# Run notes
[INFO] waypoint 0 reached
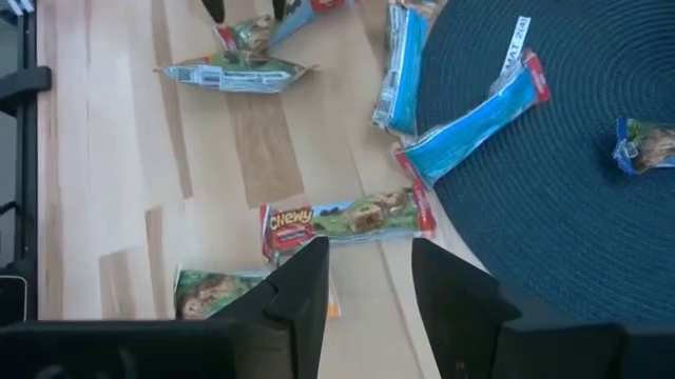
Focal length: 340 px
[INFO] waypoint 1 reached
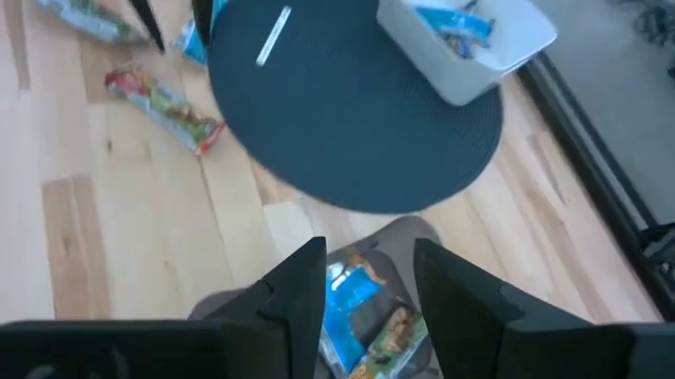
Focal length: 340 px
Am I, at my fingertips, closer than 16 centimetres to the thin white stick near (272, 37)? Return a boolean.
False
